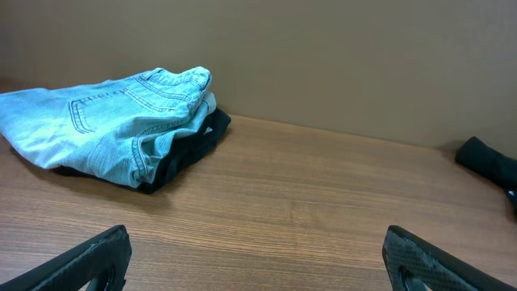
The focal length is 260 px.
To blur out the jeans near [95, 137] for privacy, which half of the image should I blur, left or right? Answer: left
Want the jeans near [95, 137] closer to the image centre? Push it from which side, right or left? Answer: left
